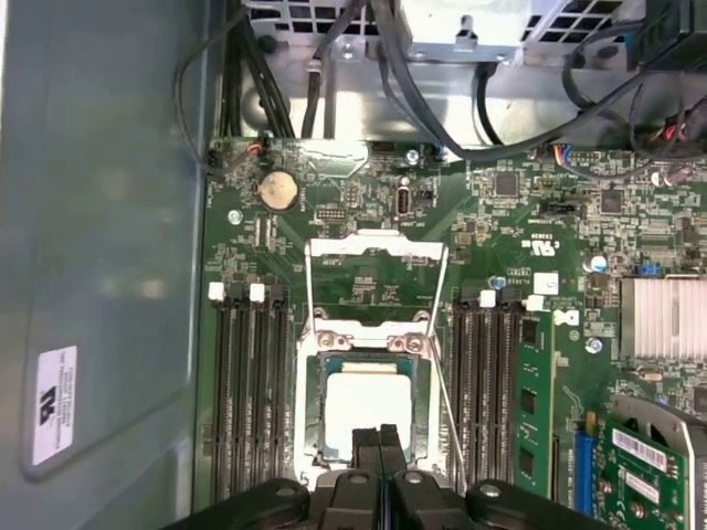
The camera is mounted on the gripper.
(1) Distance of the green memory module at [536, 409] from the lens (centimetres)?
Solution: 21.0 cm
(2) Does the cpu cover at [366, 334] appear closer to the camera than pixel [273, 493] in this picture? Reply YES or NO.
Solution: NO
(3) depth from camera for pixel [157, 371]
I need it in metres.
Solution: 0.189 m
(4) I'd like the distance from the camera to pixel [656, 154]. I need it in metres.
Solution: 0.229 m
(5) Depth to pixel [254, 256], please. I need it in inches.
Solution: 9.3 in
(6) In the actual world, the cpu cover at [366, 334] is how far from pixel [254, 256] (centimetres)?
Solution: 7.2 cm
